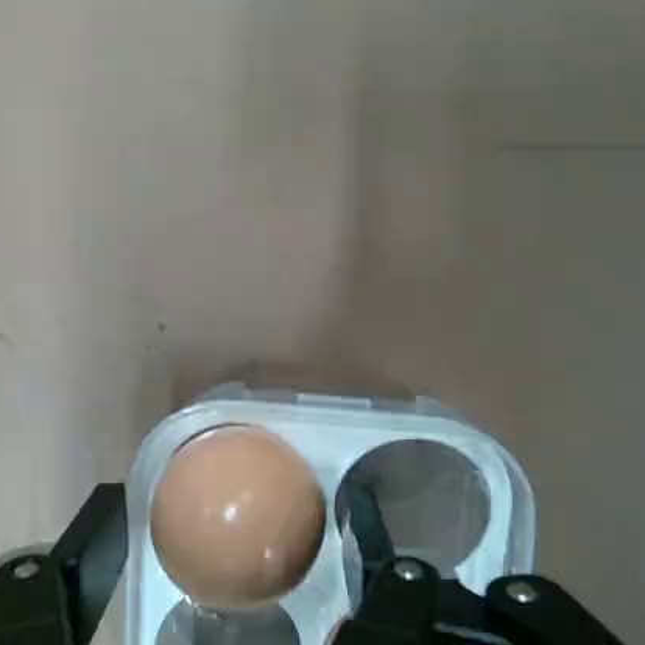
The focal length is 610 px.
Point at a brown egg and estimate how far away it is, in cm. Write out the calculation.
Position in the image: (237, 504)
Edge pixels: (197, 438), (277, 597)
Span in the image = sqrt((277 - 197)**2 + (597 - 438)**2) = 178 px
True span ~ 4.1 cm
Depth = focal length * true span / span in the image = 610 * 4.1 / 178 = 14.1 cm
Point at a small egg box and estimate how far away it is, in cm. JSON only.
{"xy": [455, 496], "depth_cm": 16.7}
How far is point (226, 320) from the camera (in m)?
0.184
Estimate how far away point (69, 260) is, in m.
0.186
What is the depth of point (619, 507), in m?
0.183
